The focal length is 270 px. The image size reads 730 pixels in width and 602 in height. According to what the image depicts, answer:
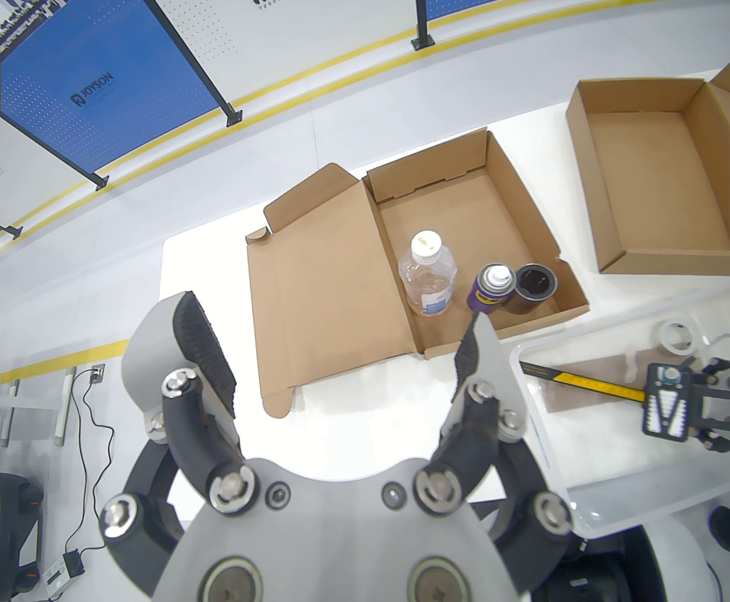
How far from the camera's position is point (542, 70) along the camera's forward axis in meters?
1.447

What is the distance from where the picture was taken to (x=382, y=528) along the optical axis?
0.055m

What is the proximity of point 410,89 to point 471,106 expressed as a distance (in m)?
0.422

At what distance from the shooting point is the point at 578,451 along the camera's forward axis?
0.331m

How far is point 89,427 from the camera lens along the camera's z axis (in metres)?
1.524

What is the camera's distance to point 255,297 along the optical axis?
0.521 m

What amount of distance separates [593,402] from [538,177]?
364mm

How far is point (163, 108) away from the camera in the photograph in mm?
1962

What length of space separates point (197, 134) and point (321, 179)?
237.4 centimetres

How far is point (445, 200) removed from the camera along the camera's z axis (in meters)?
0.482

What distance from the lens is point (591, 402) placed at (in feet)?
1.122

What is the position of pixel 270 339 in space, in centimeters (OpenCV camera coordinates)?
(-13.3, 6.2, 48.1)

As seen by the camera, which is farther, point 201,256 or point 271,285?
point 201,256

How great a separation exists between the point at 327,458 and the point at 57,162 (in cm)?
347.1

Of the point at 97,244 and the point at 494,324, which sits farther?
the point at 97,244

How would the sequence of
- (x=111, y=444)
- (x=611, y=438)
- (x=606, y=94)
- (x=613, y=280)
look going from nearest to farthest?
(x=611, y=438)
(x=613, y=280)
(x=606, y=94)
(x=111, y=444)

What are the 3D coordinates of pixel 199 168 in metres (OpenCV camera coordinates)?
(-1.100, -1.026, 2.015)

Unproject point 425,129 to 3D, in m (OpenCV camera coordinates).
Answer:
(0.459, -1.006, 1.539)

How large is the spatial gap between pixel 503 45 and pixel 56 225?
398.0cm

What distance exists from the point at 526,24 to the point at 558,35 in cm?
23.0

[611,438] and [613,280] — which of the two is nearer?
[611,438]

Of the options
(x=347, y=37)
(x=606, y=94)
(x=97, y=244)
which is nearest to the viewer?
(x=606, y=94)

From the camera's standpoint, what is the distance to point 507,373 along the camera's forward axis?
0.093m
